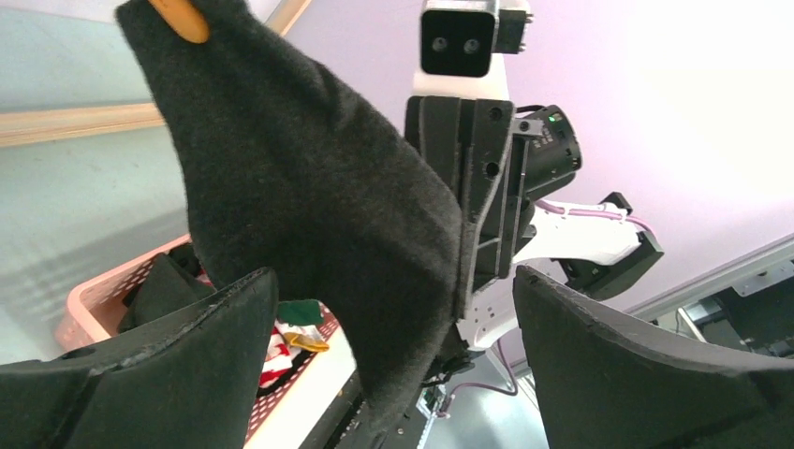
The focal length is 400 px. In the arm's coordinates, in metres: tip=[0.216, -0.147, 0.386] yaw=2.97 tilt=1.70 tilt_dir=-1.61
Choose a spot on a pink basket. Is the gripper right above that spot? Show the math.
Pink basket: at (78, 327)
Going straight down, the gripper lands at: (353, 304)
Offset right in the picture ≈ -0.076 m
Offset up in the picture ≈ 0.098 m (measured in the arm's xy plane; from this camera angle, the point appears below the landing spot)
Picture right, in the arm's axes = (cos(yaw), sin(yaw)) = (cos(2.97), sin(2.97)) = (-0.985, 0.171)
Picture up, in the arm's axes = (-sin(yaw), cos(yaw)) = (-0.171, -0.985)
Move = offset right × picture right + offset up × picture up = -0.076 × (-0.985, 0.171) + 0.098 × (-0.171, -0.985) = (0.058, -0.110) m
New position = tip + move = (0.216, -0.147) + (0.058, -0.110) = (0.274, -0.257) m
Length of the move = √(0.058² + (-0.110)²) = 0.124 m
Lined up (within 0.02 m)? 0.124 ≥ 0.02, so no
